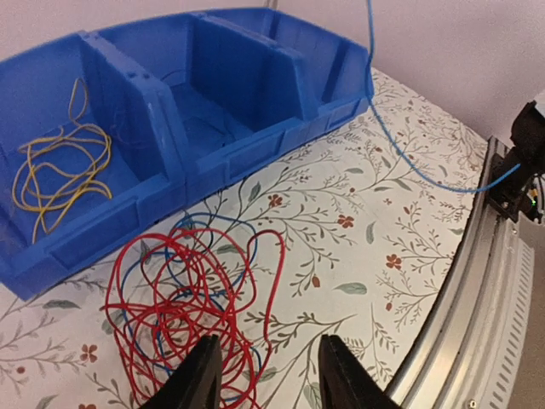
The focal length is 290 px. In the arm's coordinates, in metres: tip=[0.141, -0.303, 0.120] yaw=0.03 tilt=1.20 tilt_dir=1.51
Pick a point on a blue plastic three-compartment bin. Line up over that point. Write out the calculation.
Blue plastic three-compartment bin: pixel (201, 97)
Where the gripper would land: (237, 382)
Error right in the picture ≈ -0.078 m
Error up in the picture ≈ 0.340 m
Picture right, in the arm's axes = (cos(yaw), sin(yaw)) = (cos(0.03), sin(0.03)) = (1.000, 0.030)
Picture up, in the arm's axes = (-sin(yaw), cos(yaw)) = (-0.030, 1.000)
Move = error right × picture right + error up × picture up = -0.078 × (1.000, 0.030) + 0.340 × (-0.030, 1.000) = (-0.088, 0.338) m
Target = tip + move = (0.141, -0.303) + (-0.088, 0.338) = (0.053, 0.035) m
Distance to move = √((-0.088)² + 0.338²) = 0.349 m
Lined up already (within 0.02 m)? 0.349 ≥ 0.02, so no
